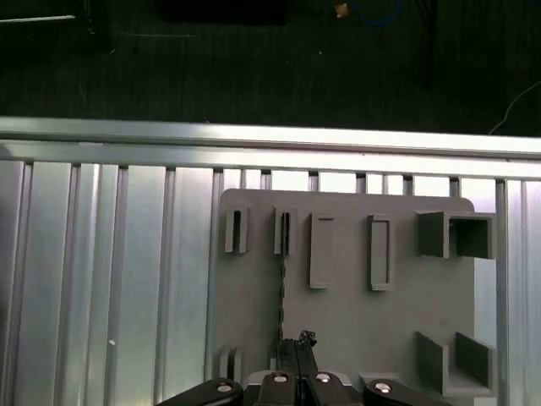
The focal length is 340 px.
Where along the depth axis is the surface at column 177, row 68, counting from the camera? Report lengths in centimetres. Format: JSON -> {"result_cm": 112.3}
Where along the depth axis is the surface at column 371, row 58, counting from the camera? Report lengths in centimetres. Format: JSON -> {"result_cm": 114.2}
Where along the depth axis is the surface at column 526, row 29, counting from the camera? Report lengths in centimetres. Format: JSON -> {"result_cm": 116.4}
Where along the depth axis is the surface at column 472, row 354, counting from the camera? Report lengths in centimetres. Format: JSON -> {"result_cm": 24.4}
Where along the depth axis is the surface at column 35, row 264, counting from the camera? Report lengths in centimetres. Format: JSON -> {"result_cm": 27.1}
